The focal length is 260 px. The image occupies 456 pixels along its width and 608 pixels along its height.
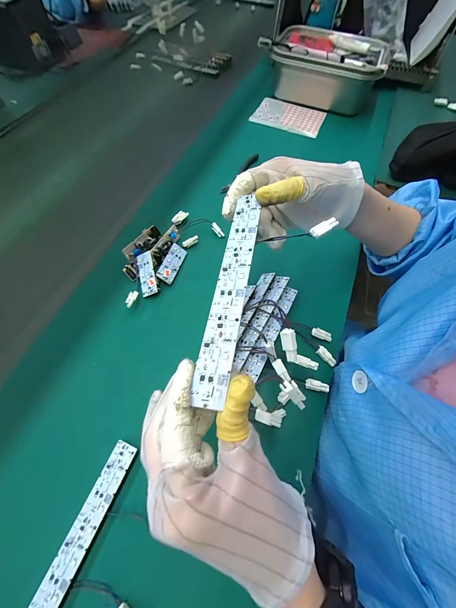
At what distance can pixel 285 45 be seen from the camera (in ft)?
1.809

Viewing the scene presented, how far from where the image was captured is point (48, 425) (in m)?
0.309

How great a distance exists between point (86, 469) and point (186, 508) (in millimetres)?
234

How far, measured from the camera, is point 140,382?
353 millimetres

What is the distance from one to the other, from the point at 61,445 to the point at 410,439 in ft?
1.152

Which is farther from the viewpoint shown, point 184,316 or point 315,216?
point 184,316

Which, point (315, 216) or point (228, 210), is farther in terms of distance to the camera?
point (315, 216)

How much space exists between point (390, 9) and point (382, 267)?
758mm

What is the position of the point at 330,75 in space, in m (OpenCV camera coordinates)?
(0.217, -0.483, 0.544)

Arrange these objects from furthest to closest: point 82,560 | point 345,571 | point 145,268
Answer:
point 145,268, point 82,560, point 345,571

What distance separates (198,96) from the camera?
2.339ft

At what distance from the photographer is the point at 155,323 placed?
1.199 ft

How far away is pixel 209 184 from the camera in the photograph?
21.46 inches

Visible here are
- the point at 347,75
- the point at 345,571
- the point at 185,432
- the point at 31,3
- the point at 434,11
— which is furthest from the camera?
the point at 434,11

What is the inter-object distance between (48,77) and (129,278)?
0.746 m

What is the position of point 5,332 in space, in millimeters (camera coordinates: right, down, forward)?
(-393, 49, 454)

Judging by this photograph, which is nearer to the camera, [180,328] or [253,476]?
[253,476]

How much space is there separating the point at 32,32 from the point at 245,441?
101.4 cm

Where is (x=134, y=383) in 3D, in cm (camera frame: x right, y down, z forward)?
(-12.7, 10.9, 35.2)

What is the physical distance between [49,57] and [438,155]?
0.962m

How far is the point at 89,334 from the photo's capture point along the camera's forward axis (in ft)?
1.145

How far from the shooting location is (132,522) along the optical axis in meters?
0.247

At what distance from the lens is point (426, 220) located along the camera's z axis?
0.322 metres
